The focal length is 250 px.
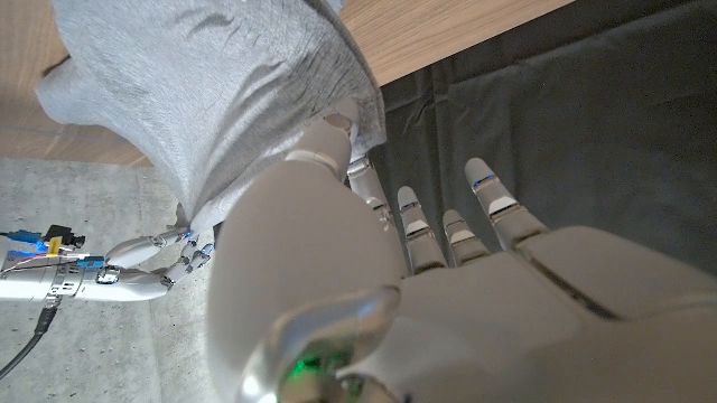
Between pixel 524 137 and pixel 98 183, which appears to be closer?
pixel 524 137

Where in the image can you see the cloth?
(213, 101)

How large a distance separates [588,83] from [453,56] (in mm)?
185

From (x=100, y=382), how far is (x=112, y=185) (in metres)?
0.499

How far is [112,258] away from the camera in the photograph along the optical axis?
0.372 metres

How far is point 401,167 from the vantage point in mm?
460

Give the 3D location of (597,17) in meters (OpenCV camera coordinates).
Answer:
(0.299, -0.227, 0.312)

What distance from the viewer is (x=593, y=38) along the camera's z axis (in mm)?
314

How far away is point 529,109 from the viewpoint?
352 mm

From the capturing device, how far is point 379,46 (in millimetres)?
363

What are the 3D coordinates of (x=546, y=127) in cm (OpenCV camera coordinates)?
(25.8, -11.0, 34.2)

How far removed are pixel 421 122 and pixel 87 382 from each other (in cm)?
102.1

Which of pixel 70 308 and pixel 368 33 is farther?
pixel 70 308

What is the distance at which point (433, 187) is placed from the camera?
0.430m

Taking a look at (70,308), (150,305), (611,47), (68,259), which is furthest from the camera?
(150,305)

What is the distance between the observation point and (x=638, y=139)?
29.4 cm

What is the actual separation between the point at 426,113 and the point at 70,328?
976 mm

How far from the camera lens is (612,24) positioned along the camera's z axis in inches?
11.99
